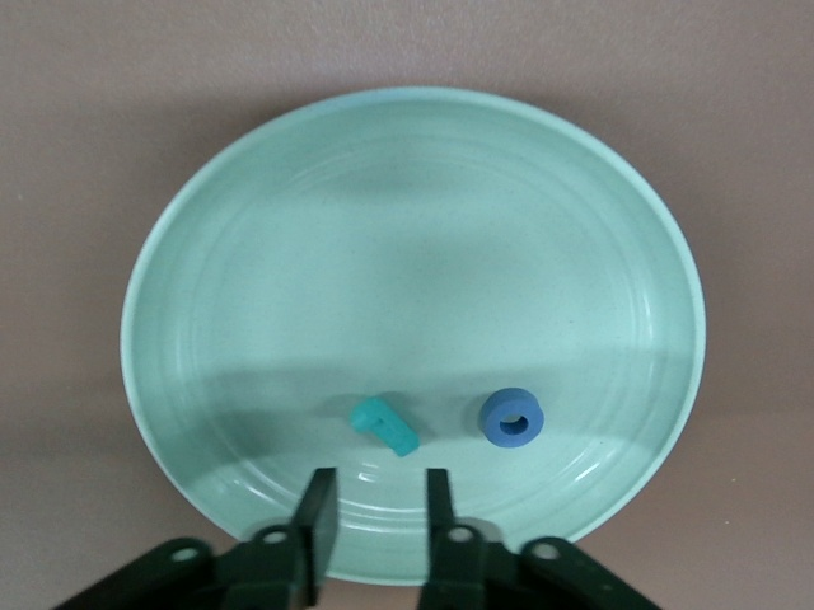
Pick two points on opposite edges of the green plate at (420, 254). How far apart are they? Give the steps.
True size ~ 18.9 cm
Edges: (132, 410), (690, 253)
Size in the image = sqrt((690 - 132)**2 + (410 - 253)**2) = 580 px
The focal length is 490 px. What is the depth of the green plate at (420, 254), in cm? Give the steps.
Distance from the camera = focal length * true size / size in the image = 490 * 18.9 / 580 = 16.0 cm
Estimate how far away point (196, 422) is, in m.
0.183
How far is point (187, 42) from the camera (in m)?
0.144
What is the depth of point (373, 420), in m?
0.194
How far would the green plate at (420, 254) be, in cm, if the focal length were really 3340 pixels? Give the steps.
Distance from the camera = focal length * true size / size in the image = 3340 * 18.9 / 580 = 108.8 cm
